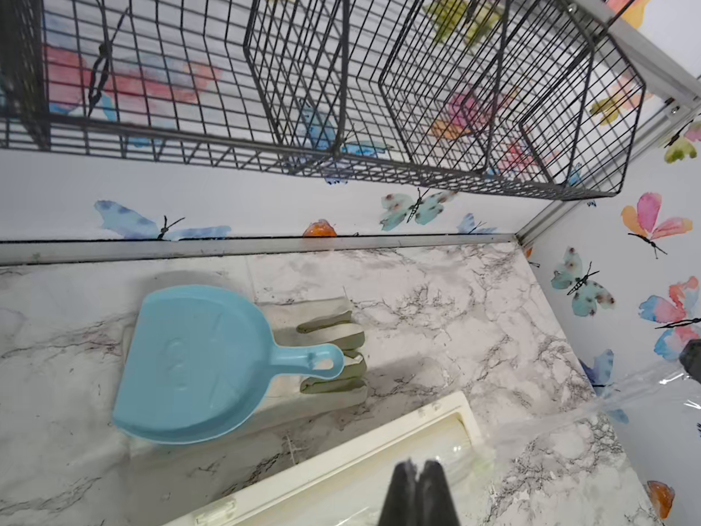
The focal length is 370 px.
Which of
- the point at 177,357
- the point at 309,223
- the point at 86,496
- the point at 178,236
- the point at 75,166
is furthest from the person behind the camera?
the point at 309,223

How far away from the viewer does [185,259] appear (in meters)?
0.474

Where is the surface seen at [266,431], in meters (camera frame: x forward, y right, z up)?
(0.417, -0.086, -0.169)

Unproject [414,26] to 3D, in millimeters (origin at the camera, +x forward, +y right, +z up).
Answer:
(329, 59, 197)

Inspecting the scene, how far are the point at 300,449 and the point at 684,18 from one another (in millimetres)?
677

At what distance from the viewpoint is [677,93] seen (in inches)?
19.70

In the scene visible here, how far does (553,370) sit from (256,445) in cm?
54.1

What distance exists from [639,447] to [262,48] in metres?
0.895

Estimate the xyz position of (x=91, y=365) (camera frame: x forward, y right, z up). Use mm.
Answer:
(387, -234, -89)

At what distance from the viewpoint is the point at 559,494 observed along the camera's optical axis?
1.733 ft

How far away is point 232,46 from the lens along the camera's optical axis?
1.022ft

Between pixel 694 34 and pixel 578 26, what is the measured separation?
28.6 cm

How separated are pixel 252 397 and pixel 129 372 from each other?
0.364 feet

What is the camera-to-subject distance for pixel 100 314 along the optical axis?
412 mm

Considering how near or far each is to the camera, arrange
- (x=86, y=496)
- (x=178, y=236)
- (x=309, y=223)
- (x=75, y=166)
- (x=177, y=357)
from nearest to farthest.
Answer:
(x=86, y=496), (x=75, y=166), (x=177, y=357), (x=178, y=236), (x=309, y=223)

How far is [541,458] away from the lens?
0.547 metres

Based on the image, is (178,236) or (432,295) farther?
(432,295)

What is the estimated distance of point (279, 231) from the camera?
55.1 centimetres

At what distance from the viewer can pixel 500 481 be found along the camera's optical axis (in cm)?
49.9

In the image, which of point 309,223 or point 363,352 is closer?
point 363,352

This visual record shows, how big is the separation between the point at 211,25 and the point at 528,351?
64.4cm

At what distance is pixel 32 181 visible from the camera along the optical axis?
0.372m

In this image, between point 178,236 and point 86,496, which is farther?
point 178,236
